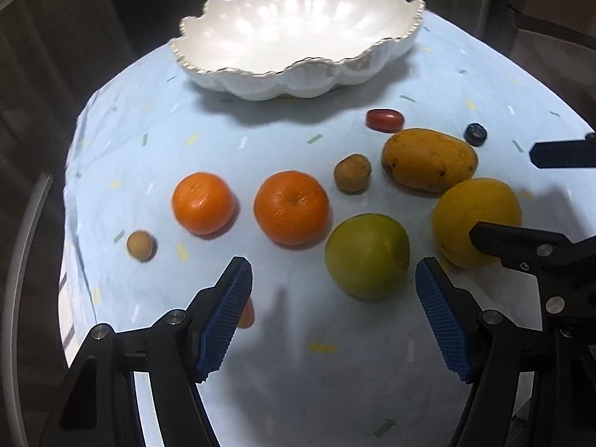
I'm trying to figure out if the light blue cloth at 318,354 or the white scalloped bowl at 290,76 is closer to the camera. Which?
light blue cloth
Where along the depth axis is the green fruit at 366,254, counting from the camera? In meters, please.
0.139
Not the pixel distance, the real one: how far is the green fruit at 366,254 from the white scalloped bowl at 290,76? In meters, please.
0.141
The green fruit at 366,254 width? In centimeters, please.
4.6
